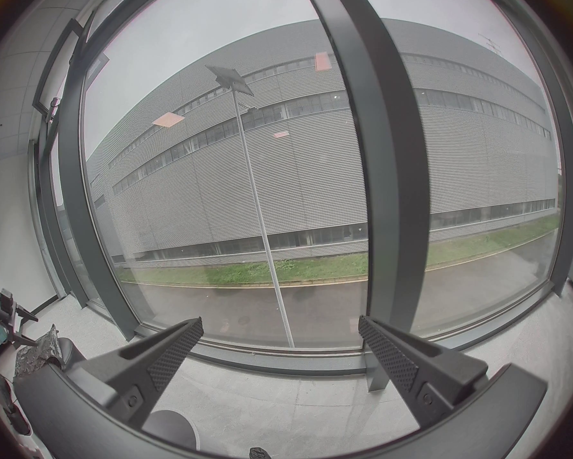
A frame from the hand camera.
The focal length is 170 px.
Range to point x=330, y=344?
55.9 cm
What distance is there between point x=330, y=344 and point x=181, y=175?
80.7 cm
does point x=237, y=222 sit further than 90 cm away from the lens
No
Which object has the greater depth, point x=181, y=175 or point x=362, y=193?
Point x=181, y=175
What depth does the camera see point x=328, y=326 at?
53.3 cm
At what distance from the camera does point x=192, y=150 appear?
43.1 cm
